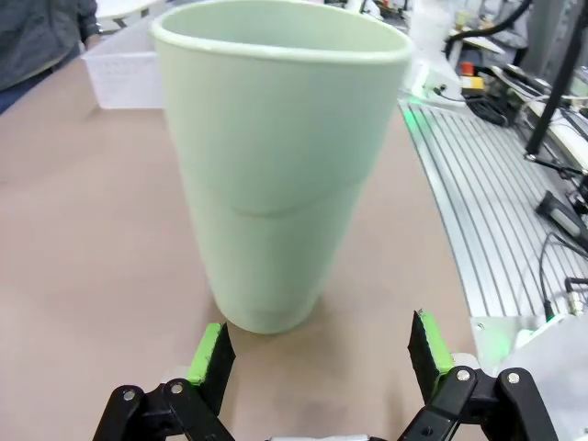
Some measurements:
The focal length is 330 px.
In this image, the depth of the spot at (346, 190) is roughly 4.5 inches.
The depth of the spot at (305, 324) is 7.9 inches.
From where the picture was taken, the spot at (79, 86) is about 15.2 inches away.
